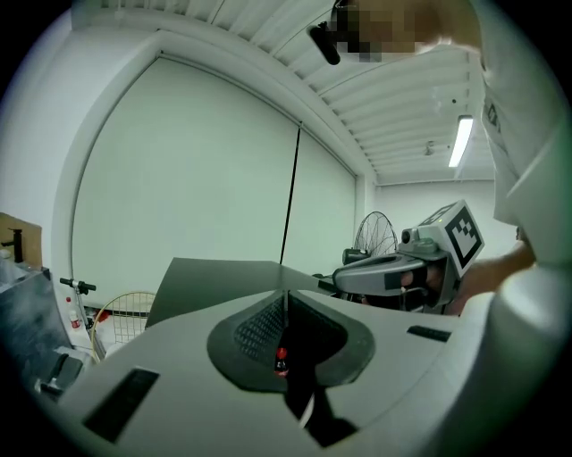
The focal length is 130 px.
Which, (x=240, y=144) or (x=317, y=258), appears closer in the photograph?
(x=240, y=144)

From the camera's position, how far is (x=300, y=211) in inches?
58.12

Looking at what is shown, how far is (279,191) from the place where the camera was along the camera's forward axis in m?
1.28

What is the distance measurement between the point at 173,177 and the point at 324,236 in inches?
68.54

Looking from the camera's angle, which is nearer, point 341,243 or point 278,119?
point 278,119

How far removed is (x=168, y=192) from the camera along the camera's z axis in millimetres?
688

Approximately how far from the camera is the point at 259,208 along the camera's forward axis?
1.16 metres

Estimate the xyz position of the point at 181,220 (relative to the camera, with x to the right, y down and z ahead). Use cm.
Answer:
(-68.6, -5.5, 76.1)

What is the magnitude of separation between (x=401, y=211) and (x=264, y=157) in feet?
10.41

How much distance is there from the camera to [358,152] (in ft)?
6.60

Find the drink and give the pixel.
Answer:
(281, 362)

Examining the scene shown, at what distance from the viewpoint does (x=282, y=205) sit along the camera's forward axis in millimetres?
1320

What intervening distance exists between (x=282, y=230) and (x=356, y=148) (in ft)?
6.32

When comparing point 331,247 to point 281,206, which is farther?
point 331,247

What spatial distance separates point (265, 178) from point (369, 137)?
6.243 ft

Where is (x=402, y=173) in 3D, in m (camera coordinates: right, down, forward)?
(2.667, -1.257, 2.400)

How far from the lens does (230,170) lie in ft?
3.13

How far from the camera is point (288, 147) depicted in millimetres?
1315
